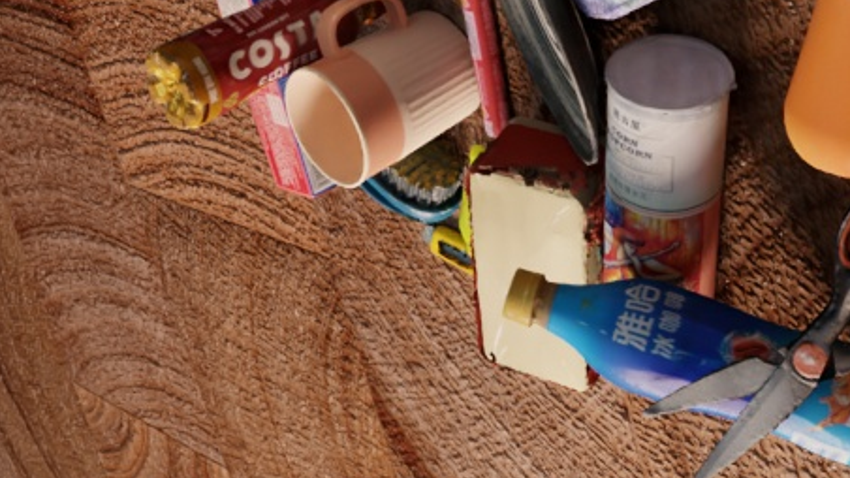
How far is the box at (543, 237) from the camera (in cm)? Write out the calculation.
Endpoints: (535, 123), (528, 373)
True size ≈ 15.8 cm
Size in pixels = √((535 - 528)² + (373 - 123)²) = 250 px
Focal length ≈ 1730 px
Distance = focal length × true size / size in pixels = 1730 × 15.8 / 250 = 109.3 cm
